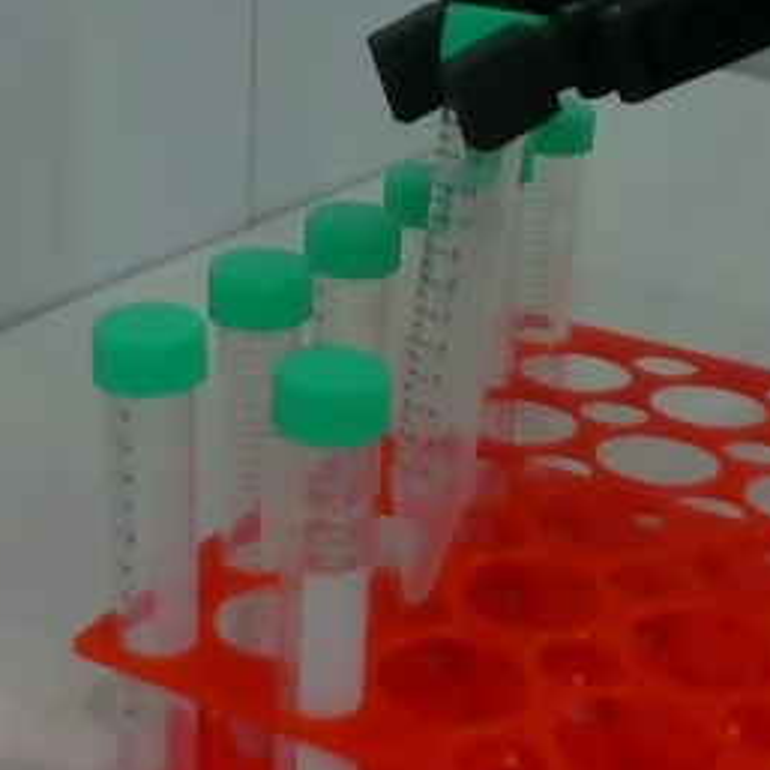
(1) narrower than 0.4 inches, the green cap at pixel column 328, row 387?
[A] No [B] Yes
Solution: A
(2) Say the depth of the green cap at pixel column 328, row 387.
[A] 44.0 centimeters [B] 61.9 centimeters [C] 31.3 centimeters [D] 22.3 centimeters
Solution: C
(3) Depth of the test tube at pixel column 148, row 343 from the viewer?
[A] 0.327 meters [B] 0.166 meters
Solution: A
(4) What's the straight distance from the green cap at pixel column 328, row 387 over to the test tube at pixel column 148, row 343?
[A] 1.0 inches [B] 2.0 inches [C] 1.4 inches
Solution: C
